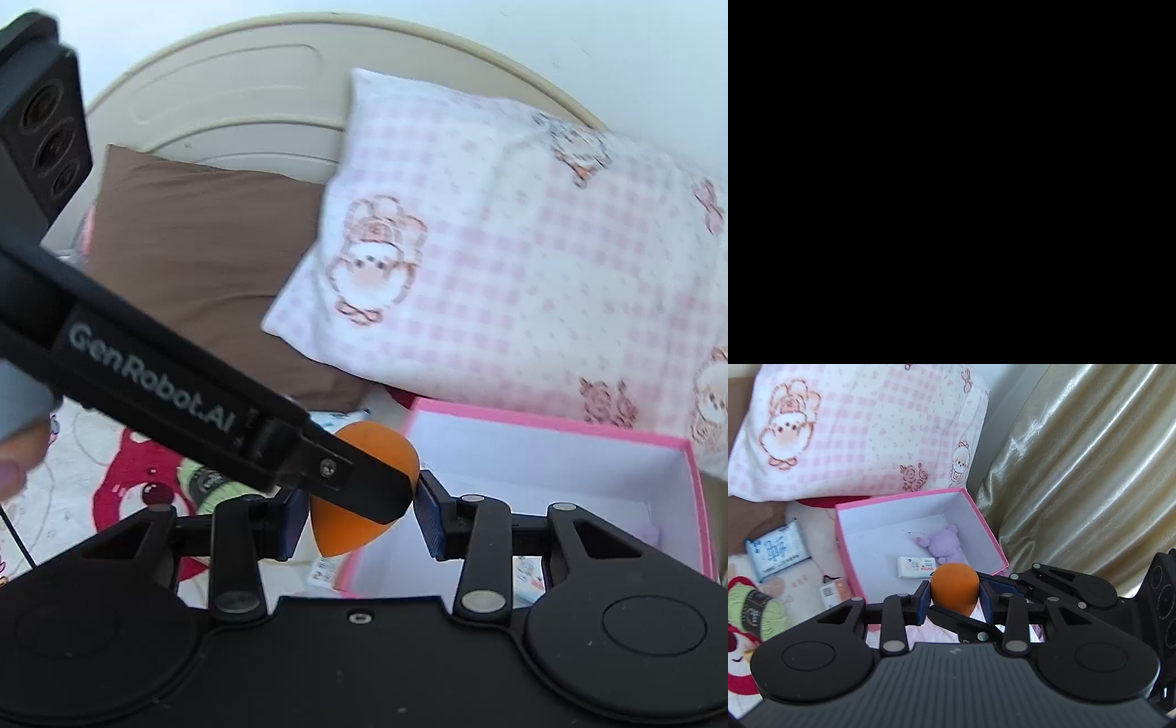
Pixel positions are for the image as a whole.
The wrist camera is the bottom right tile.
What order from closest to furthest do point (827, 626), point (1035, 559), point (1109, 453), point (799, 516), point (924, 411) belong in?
point (827, 626) < point (799, 516) < point (924, 411) < point (1109, 453) < point (1035, 559)

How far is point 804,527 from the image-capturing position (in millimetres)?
344

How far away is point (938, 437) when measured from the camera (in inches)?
18.97

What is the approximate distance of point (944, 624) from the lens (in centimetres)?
13.2

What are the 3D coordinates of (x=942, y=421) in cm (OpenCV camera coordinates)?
(-2.9, -28.8, 46.8)

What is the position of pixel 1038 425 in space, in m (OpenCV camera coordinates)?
(0.293, -0.385, 0.605)

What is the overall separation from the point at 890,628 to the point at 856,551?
1.187 feet

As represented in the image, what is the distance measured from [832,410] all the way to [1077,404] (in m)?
0.731

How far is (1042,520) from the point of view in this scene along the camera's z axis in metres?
0.792

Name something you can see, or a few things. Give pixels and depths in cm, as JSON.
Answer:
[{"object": "open pink box", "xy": [988, 532], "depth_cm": 44.3}, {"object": "small white packet", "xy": [915, 567], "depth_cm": 41.4}, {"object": "blue tissue pack", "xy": [775, 553], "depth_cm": 27.4}, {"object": "purple plush bear", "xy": [944, 546], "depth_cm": 45.7}, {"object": "small orange-and-white pack", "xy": [833, 593], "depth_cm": 30.2}, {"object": "gold curtain", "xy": [1087, 476], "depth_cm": 59.8}]

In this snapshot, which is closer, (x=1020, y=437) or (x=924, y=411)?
(x=924, y=411)

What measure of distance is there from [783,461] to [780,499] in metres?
0.074

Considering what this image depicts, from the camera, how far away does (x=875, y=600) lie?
36.0 centimetres

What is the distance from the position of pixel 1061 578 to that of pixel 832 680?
0.571 feet

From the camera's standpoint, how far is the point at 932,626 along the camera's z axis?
0.388m

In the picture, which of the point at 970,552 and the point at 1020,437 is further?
the point at 1020,437

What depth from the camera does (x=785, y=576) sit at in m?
0.285

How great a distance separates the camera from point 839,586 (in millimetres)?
313
